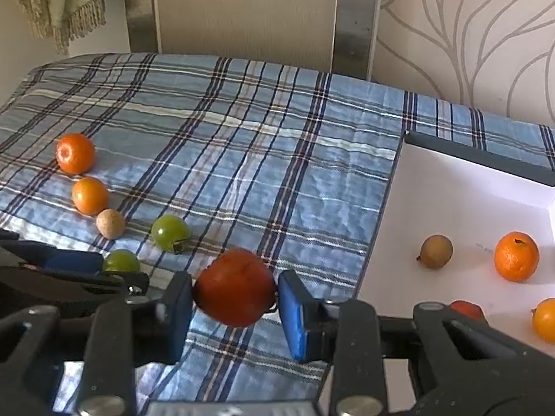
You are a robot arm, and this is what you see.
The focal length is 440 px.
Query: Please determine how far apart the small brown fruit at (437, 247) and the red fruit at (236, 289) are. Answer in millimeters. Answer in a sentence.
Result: The segment joining the small brown fruit at (437, 247) and the red fruit at (236, 289) has a length of 215 millimeters.
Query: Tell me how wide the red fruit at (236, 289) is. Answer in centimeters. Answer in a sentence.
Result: Measured across, the red fruit at (236, 289) comes to 2.4 centimeters.
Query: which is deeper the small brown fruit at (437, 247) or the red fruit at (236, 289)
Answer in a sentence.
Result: Comparing the red fruit at (236, 289) and the small brown fruit at (437, 247), the more distant object is the small brown fruit.
